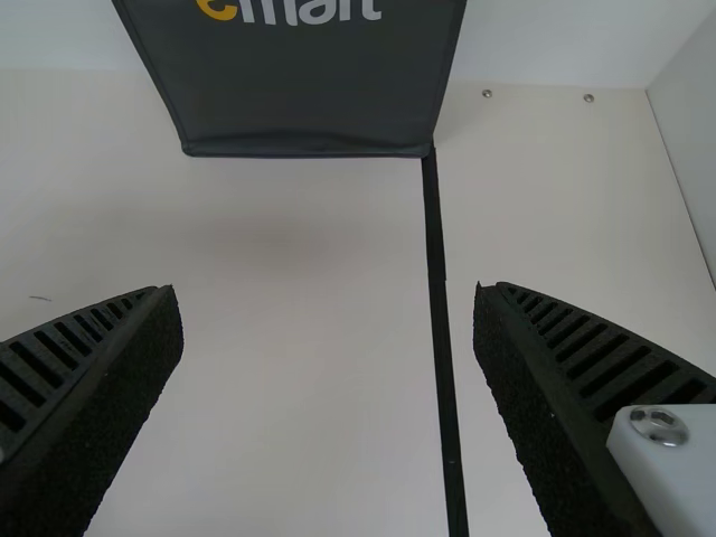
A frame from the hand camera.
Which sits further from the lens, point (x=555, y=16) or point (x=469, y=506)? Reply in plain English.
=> Of point (x=469, y=506) and point (x=555, y=16), the one sitting further away is point (x=555, y=16).
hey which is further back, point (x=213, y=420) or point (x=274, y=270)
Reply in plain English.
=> Of point (x=213, y=420) and point (x=274, y=270), the one with the larger depth is point (x=274, y=270).
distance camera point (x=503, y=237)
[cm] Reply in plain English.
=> Looking through the camera, point (x=503, y=237) is about 49.5 centimeters away.
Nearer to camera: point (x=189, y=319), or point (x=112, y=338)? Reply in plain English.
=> The nearer to the camera, of point (x=189, y=319) and point (x=112, y=338), is point (x=112, y=338).
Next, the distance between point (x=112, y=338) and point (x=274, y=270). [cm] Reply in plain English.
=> Point (x=112, y=338) and point (x=274, y=270) are 38.0 centimeters apart.
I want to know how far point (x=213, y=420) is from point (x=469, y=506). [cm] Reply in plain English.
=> Point (x=213, y=420) and point (x=469, y=506) sit about 24.2 centimeters from each other.
